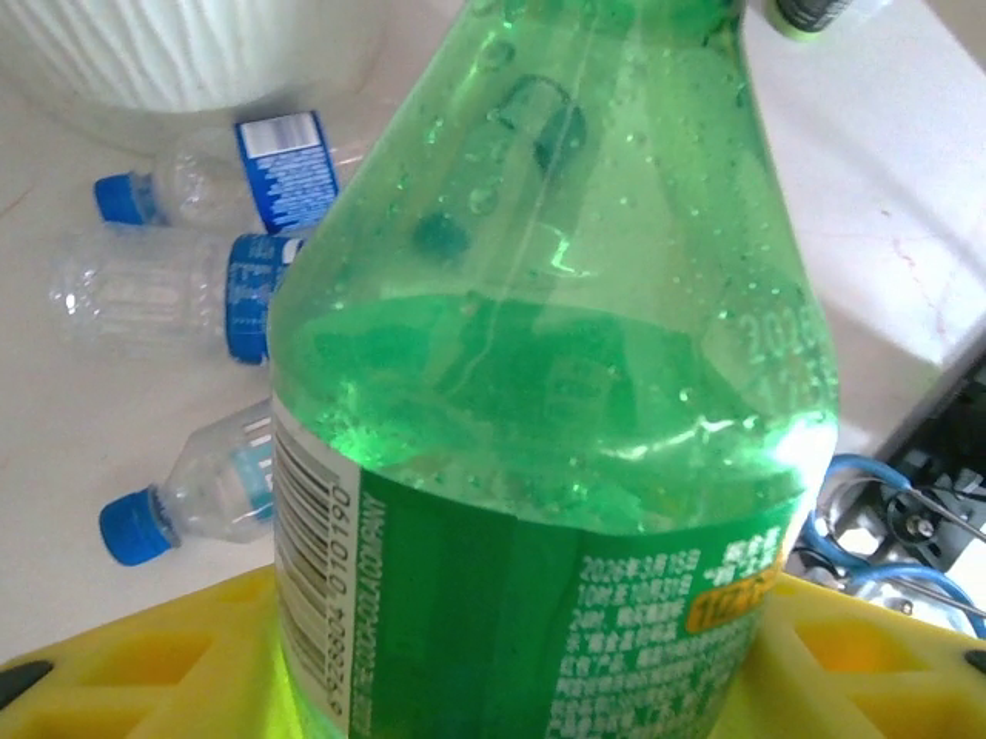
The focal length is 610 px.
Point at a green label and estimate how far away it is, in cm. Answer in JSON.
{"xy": [439, 616], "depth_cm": 5.0}
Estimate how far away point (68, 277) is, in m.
0.259
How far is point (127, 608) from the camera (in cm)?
28.5
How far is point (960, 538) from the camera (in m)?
0.381
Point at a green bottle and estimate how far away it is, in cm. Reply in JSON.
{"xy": [601, 547], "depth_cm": 4.7}
